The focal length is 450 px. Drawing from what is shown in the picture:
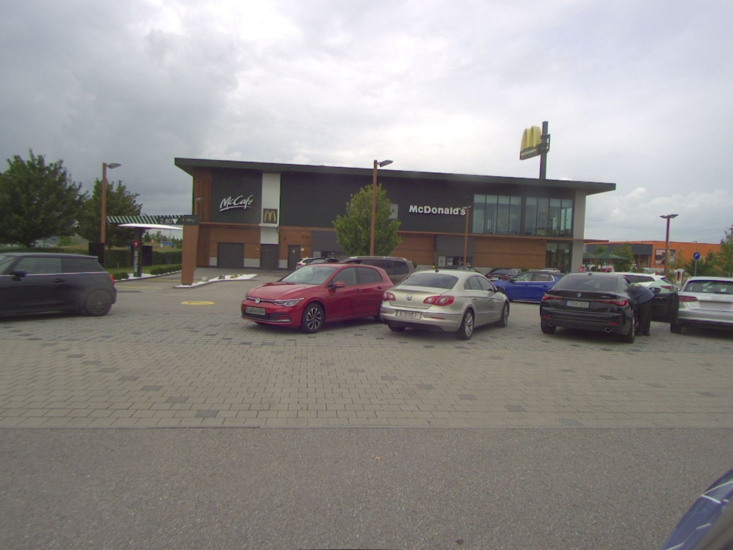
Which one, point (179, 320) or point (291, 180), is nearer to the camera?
point (179, 320)

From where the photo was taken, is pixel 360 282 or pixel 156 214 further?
pixel 156 214

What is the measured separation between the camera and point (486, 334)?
9.87 meters

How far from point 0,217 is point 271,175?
21.7 meters

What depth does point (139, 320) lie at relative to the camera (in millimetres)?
10007

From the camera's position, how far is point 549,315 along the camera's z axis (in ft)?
33.1

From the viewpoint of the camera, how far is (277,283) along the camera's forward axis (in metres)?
9.84

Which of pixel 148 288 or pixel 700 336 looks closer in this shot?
pixel 700 336

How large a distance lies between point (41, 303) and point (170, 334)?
11.8ft

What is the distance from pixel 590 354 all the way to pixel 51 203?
88.2ft

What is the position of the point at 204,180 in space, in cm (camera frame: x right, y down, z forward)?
(-1469, -825, 4053)

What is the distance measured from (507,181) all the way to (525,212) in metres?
3.80

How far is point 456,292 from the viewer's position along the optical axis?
29.9ft

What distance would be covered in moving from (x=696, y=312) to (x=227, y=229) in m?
36.6

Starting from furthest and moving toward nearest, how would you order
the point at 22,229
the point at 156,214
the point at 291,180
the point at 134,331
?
the point at 291,180 → the point at 22,229 → the point at 156,214 → the point at 134,331

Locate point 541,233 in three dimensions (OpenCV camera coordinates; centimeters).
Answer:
(1708, -386, 4510)

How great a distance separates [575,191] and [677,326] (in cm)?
3673

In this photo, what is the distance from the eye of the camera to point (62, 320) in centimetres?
969

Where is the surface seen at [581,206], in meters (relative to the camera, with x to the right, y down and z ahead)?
(21.07, -6.42, 45.35)

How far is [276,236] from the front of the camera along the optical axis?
137ft

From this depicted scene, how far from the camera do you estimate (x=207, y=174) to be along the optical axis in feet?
133

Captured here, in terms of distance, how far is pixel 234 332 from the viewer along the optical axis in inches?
353

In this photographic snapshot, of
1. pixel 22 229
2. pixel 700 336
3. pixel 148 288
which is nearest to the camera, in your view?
pixel 700 336
